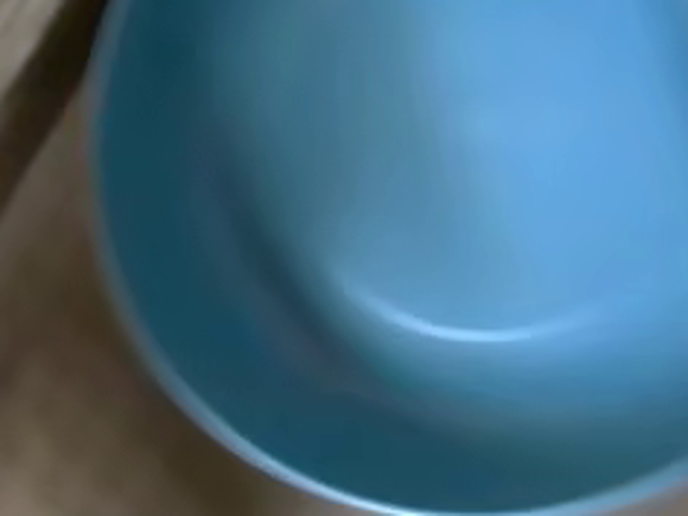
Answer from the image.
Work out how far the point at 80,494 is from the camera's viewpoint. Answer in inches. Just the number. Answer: 11.7
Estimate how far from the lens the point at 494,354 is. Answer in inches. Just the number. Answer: 10.1
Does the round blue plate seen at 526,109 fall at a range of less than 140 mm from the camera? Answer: no
